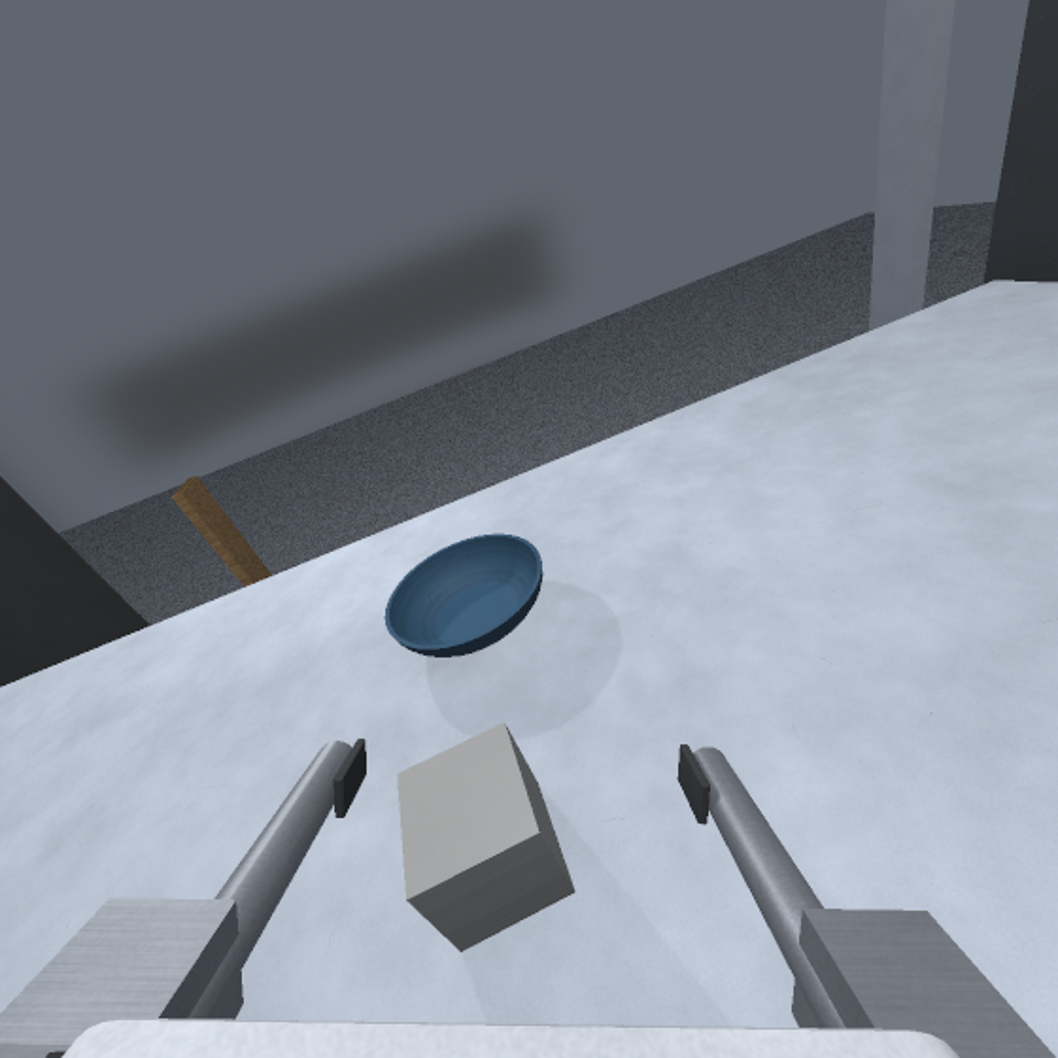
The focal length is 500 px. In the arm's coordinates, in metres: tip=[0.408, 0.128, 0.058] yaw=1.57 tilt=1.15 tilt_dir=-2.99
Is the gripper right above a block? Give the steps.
Block: at (478, 839)
Going straight down, the gripper lands at: (609, 914)
Gap right in the picture ≈ -0.035 m
Gap up in the picture ≈ 0.009 m
Picture right, in the arm's axes = (cos(yaw), sin(yaw)) = (cos(1.57), sin(1.57)) = (0.001, 1.000)
Picture up, in the arm's axes = (-sin(yaw), cos(yaw)) = (-1.000, 0.001)
Move = gap right × picture right + gap up × picture up = -0.035 × (0.001, 1.000) + 0.009 × (-1.000, 0.001) = (-0.009, -0.035) m
Target = tip + move = (0.408, 0.128) + (-0.009, -0.035) = (0.399, 0.093) m
Length of the move = √((-0.009)² + (-0.035)²) = 0.036 m
Lined up (within 0.02 m)? 0.036 ≥ 0.02, so no
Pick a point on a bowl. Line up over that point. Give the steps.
Bowl: at (465, 596)
Going straight down, the gripper lands at: (609, 914)
Gap right in the picture ≈ -0.081 m
Gap up in the picture ≈ 0.204 m
Picture right, in the arm's axes = (cos(yaw), sin(yaw)) = (cos(1.57), sin(1.57)) = (0.001, 1.000)
Picture up, in the arm's axes = (-sin(yaw), cos(yaw)) = (-1.000, 0.001)
Move = gap right × picture right + gap up × picture up = -0.081 × (0.001, 1.000) + 0.204 × (-1.000, 0.001) = (-0.204, -0.081) m
Target = tip + move = (0.408, 0.128) + (-0.204, -0.081) = (0.204, 0.047) m
Length of the move = √((-0.204)² + (-0.081)²) = 0.219 m
Lined up before moving (within 0.02 m)? 0.219 ≥ 0.02, so no
